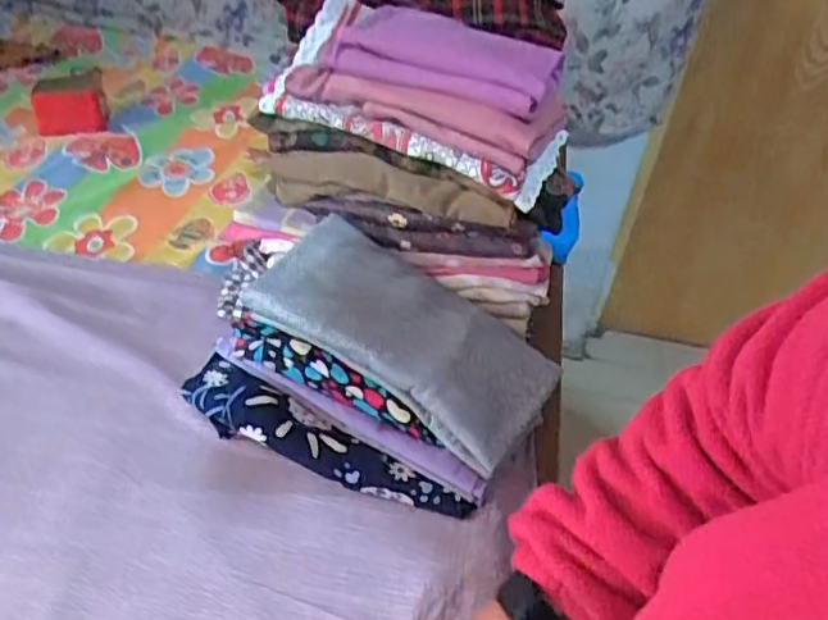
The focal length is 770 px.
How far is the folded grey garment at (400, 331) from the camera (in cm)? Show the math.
Opposite edges: (286, 252), (533, 426)
True size ≈ 30.7 cm
Apparent size = √((533 - 286)² + (426 - 252)²) = 302 px
Depth = focal length × true size / apparent size = 770 × 30.7 / 302 = 78.3 cm
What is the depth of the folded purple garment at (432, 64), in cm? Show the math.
Opposite edges: (341, 31), (555, 86)
True size ≈ 24.8 cm
Apparent size = √((555 - 341)² + (86 - 31)²) = 221 px
Depth = focal length × true size / apparent size = 770 × 24.8 / 221 = 86.4 cm
